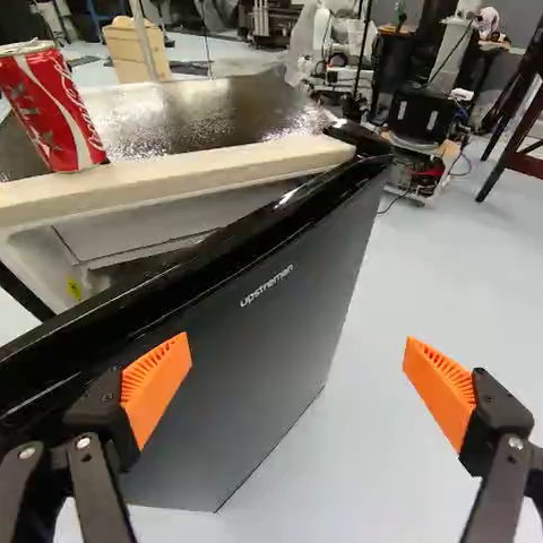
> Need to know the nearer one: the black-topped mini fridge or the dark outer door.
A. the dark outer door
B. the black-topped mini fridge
A
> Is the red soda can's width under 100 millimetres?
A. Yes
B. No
A
